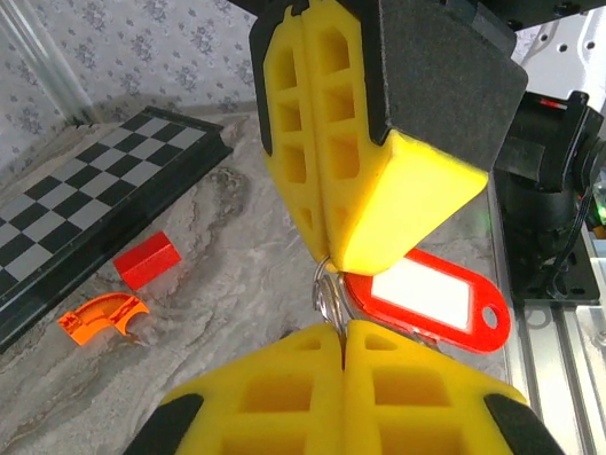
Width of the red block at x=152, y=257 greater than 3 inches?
No

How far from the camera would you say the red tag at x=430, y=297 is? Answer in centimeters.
Roughly 11.6 centimeters from the viewpoint.

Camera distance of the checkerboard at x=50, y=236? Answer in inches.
Looks like 20.2 inches.

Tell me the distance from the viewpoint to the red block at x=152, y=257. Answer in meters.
Roughly 0.478 meters.

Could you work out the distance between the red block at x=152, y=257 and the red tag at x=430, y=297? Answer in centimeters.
roughly 42.6 centimeters

